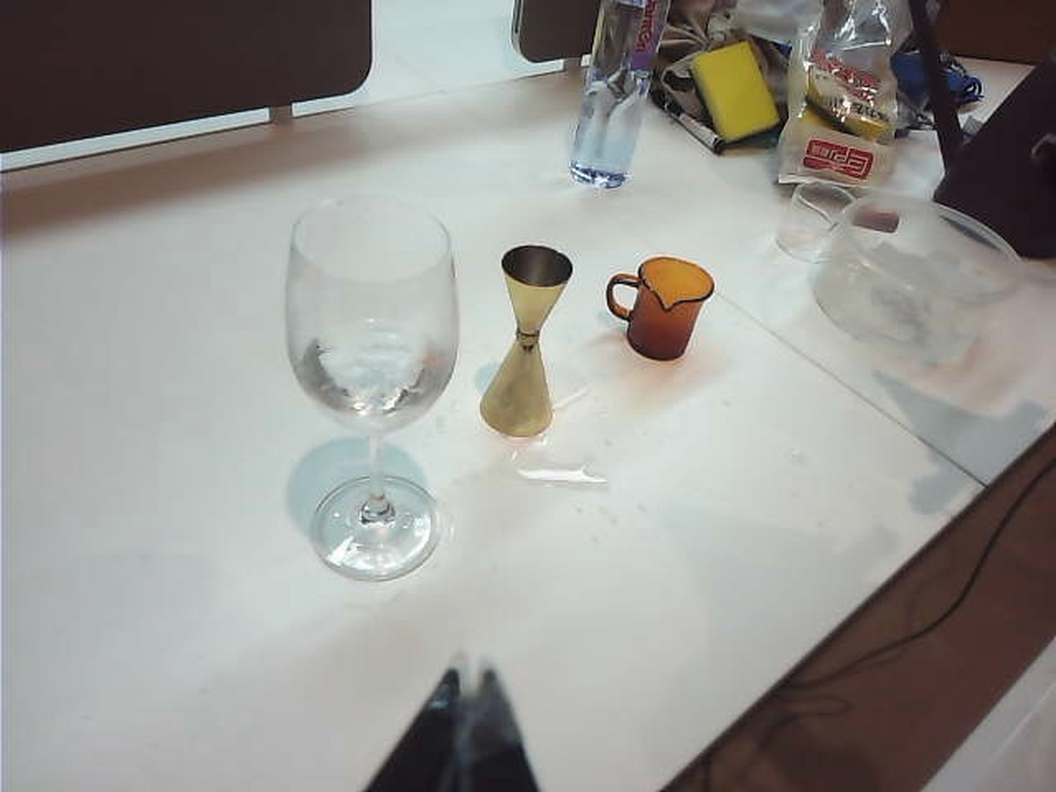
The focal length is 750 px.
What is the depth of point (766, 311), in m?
0.66
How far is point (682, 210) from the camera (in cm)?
76.8
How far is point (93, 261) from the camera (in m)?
0.58
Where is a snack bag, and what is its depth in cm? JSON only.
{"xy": [837, 136], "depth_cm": 78.8}
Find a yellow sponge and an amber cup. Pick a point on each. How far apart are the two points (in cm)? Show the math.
Yellow sponge: at (728, 75), depth ≈ 86.6 cm
Amber cup: at (672, 287), depth ≈ 58.7 cm
Gap across the image ≈ 30.7 cm
Depth gap = 86.6 - 58.7 = 27.9 cm
Straight-line distance = √(gap across the image² + depth gap²) = √(30.7² + 27.9²) = 41.5 cm
